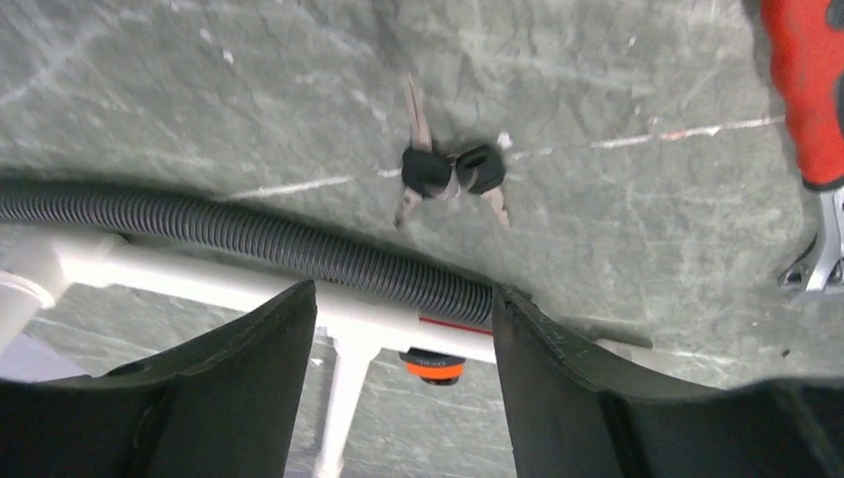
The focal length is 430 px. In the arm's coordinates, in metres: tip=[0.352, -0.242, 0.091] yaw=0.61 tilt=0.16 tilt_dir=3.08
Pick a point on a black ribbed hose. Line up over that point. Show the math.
Black ribbed hose: at (127, 209)
Spot straight below the gripper: (428, 175)
Gap right in the picture ~ -0.157 m
Gap up in the picture ~ -0.029 m
Picture right, in the arm's axes = (cos(yaw), sin(yaw)) = (cos(0.61), sin(0.61)) = (0.820, 0.573)
Picture up, in the arm's axes = (-sin(yaw), cos(yaw)) = (-0.573, 0.820)
Move = gap right * picture right + gap up * picture up = -0.157 * (0.820, 0.573) + (-0.029) * (-0.573, 0.820) = (-0.112, -0.114) m
Goal = tip + move = (0.352, -0.242) + (-0.112, -0.114) = (0.240, -0.356) m
Distance to move = sqrt((-0.112)**2 + (-0.114)**2) = 0.160 m
Lined up before moving (within 0.02 m)? 0.160 >= 0.02, so no
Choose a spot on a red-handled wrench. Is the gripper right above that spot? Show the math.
Red-handled wrench: at (804, 22)
Spot straight below the gripper: (428, 175)
Gap right in the picture ~ 0.116 m
Gap up in the picture ~ 0.074 m
Picture right, in the arm's axes = (cos(yaw), sin(yaw)) = (cos(0.61), sin(0.61)) = (0.820, 0.573)
Picture up, in the arm's axes = (-sin(yaw), cos(yaw)) = (-0.573, 0.820)
Move = gap right * picture right + gap up * picture up = 0.116 * (0.820, 0.573) + 0.074 * (-0.573, 0.820) = (0.053, 0.127) m
Goal = tip + move = (0.352, -0.242) + (0.053, 0.127) = (0.405, -0.115) m
Distance to move = sqrt(0.053**2 + 0.127**2) = 0.138 m
Lined up (within 0.02 m)? 0.138 >= 0.02, so no
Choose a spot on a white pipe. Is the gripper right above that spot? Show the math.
White pipe: at (358, 351)
Spot straight below the gripper: (428, 175)
Gap right in the picture ~ -0.042 m
Gap up in the picture ~ -0.133 m
Picture right, in the arm's axes = (cos(yaw), sin(yaw)) = (cos(0.61), sin(0.61)) = (0.820, 0.573)
Picture up, in the arm's axes = (-sin(yaw), cos(yaw)) = (-0.573, 0.820)
Move = gap right * picture right + gap up * picture up = -0.042 * (0.820, 0.573) + (-0.133) * (-0.573, 0.820) = (0.042, -0.133) m
Goal = tip + move = (0.352, -0.242) + (0.042, -0.133) = (0.394, -0.375) m
Distance to move = sqrt(0.042**2 + (-0.133)**2) = 0.139 m
Lined up (within 0.02 m)? 0.139 >= 0.02, so no
